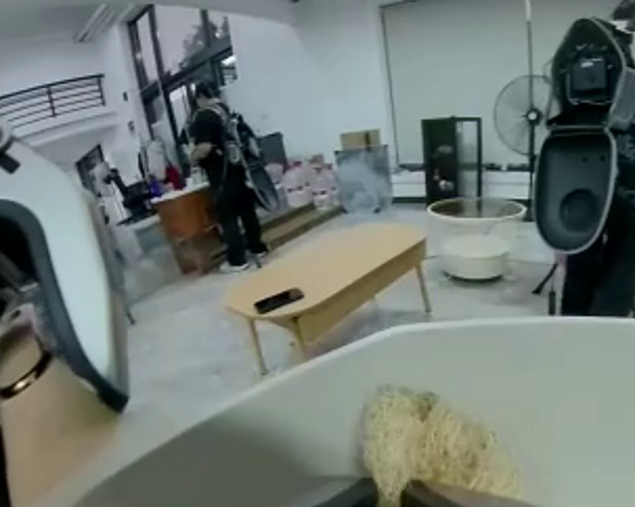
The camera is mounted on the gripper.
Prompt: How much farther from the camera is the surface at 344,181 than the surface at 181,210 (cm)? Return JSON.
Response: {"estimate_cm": 131}

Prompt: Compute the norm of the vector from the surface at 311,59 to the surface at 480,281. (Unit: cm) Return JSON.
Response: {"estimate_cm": 422}

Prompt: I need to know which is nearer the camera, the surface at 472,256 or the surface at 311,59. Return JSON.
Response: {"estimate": "surface at 472,256"}

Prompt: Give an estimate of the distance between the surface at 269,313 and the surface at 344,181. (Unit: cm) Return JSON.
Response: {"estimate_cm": 347}

